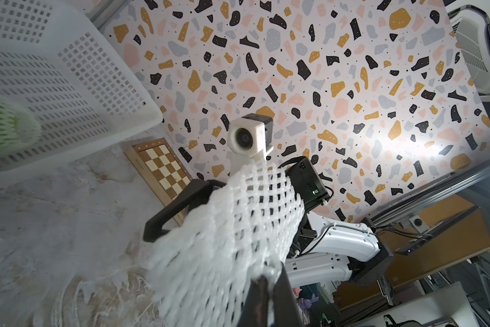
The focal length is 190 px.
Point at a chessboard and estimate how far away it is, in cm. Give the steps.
Pixel: (153, 159)
Edge pixels: (144, 179), (176, 156)
Size in the image = sqrt((176 - 144)^2 + (179 - 156)^2) = 39 px
Physical size ≈ 10.7 cm
Distance from the camera = focal length * physical size / size in the image = 190 * 10.7 / 39 = 52.1 cm
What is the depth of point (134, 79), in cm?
44.2
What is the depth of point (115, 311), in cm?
29.9
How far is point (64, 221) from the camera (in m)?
0.298
